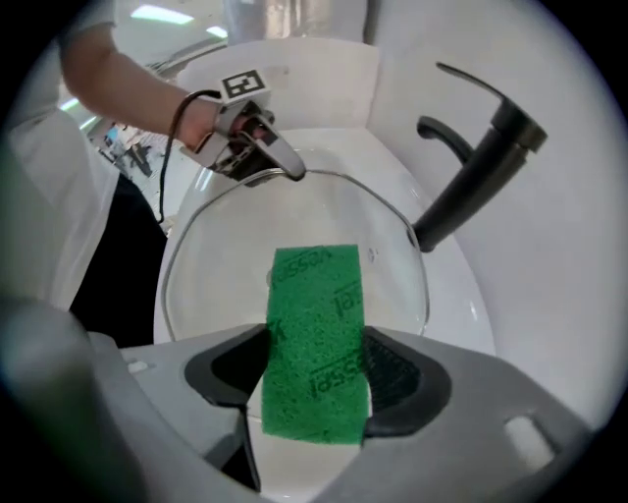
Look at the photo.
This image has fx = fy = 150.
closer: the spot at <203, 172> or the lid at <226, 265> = the lid at <226, 265>
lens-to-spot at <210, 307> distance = 14.6 cm
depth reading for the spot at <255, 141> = 15.5 cm
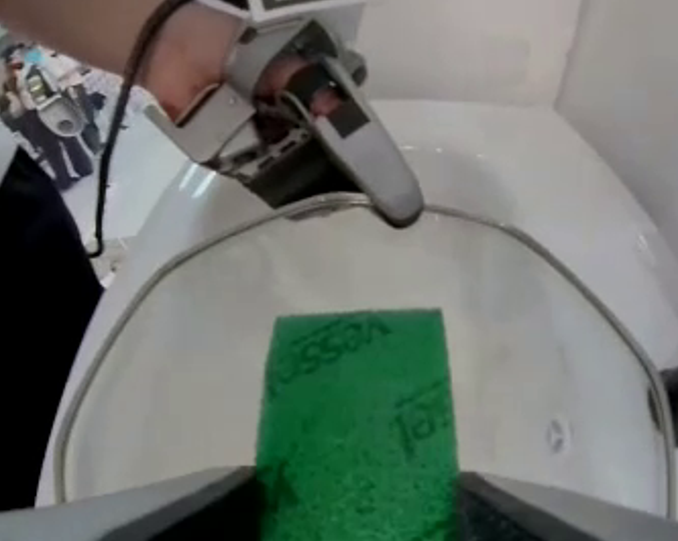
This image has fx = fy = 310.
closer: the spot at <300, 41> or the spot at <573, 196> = the spot at <300, 41>
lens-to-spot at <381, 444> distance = 8.6 cm
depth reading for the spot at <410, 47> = 33.6 cm
